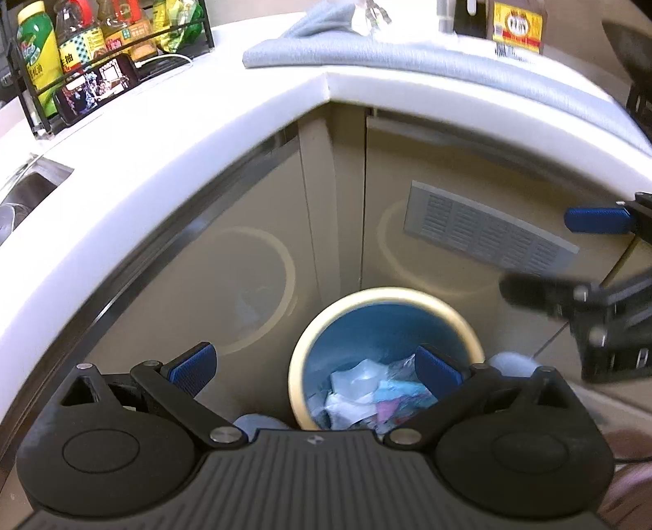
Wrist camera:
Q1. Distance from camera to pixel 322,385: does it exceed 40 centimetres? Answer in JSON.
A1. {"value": true}

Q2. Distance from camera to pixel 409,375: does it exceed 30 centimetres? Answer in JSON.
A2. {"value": true}

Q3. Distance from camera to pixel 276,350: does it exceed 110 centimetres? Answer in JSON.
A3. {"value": false}

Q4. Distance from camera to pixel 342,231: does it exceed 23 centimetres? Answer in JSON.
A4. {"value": true}

